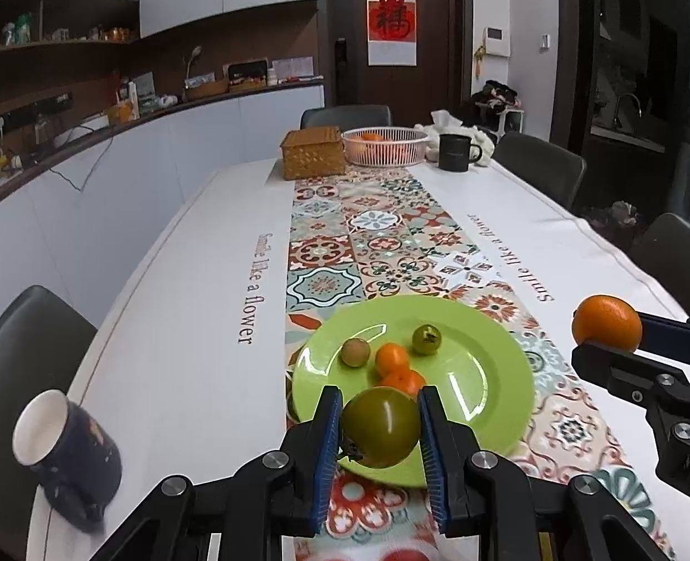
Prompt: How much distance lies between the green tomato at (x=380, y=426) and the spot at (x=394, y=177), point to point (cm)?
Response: Roughly 78.9 centimetres in a straight line.

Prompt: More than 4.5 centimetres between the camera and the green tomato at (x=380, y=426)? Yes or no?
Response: yes

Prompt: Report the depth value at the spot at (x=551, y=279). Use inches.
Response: Its depth is about 16.7 inches.

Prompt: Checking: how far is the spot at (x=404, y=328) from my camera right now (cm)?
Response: Looks like 35.3 centimetres.

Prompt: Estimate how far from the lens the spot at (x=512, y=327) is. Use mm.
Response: The spot at (x=512, y=327) sits about 351 millimetres away.

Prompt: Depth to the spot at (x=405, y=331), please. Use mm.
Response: Approximately 351 millimetres.

